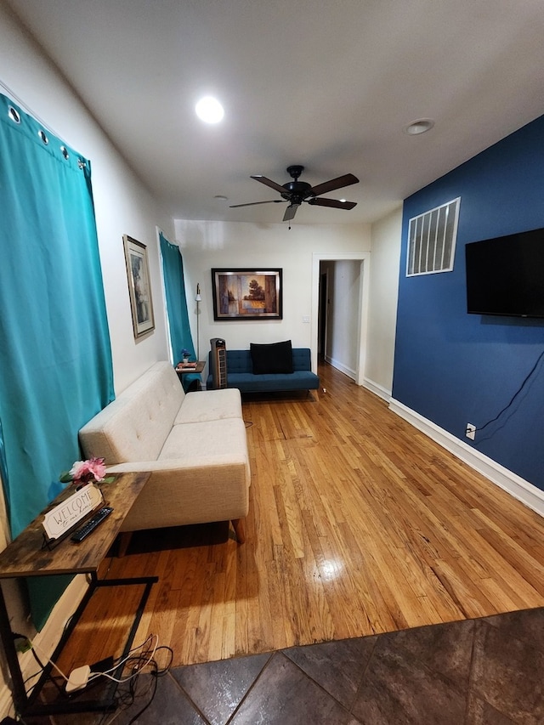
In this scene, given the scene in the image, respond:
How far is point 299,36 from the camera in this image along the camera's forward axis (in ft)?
4.20

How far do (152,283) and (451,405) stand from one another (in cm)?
325

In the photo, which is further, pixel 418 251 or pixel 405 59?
pixel 418 251

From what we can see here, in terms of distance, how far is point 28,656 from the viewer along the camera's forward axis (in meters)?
1.08

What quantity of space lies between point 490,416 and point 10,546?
305cm

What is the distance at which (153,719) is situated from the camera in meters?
1.00

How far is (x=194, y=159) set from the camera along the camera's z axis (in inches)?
93.0

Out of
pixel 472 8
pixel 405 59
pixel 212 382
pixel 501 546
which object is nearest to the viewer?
pixel 472 8

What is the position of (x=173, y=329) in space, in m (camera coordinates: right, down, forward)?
(-1.20, -0.40, 3.40)

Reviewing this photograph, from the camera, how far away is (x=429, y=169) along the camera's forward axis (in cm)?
260

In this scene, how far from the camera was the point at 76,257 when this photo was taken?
1466mm

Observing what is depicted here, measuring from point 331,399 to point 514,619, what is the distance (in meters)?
2.96

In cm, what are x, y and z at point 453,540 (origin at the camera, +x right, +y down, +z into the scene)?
(113, 111, 174)

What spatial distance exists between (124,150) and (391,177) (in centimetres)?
241

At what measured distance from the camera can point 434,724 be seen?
0.98m

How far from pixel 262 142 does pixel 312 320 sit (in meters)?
2.79

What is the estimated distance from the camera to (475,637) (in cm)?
123

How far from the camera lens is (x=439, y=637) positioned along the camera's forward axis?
1.23 meters

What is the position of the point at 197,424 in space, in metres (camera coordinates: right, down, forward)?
(-0.64, 0.53, 2.39)

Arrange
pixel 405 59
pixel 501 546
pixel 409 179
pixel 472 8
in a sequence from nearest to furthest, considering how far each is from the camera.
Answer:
pixel 472 8, pixel 405 59, pixel 501 546, pixel 409 179

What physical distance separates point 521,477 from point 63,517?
285 cm

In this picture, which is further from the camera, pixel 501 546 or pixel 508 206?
pixel 508 206

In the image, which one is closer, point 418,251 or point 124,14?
point 124,14
